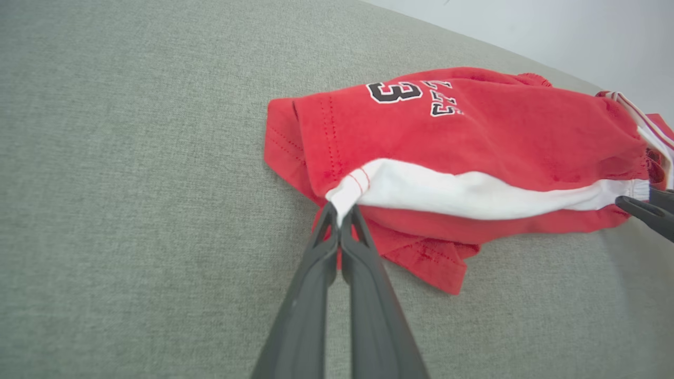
Measure how far the spot at pixel (x=209, y=40) and the garment at pixel (x=474, y=132) are from each other.
1. 94 mm 2. 192 mm 3. 46 mm
2.
What's the depth to the garment at pixel (x=474, y=132)?
1. 139 mm 2. 219 mm
1.
From the camera, how far is the spot at pixel (x=358, y=256)?
1. 73 mm 2. 154 mm
1.
Does the spot at pixel (x=82, y=199) lie beyond 200 mm of the camera?
1. No 2. Yes
1.
The spot at pixel (x=407, y=191) vs the spot at pixel (x=524, y=331): is the first one nearer the camera?
1. Yes 2. No
1.
Distance from the spot at pixel (x=407, y=191) to the spot at pixel (x=358, y=256)?
1. 10 mm 2. 21 mm 3. 91 mm 4. 44 mm
4.
Is the distance from the camera to the spot at pixel (x=209, y=40) greater than the distance to the spot at pixel (x=333, y=315)?
1. No 2. Yes
2.
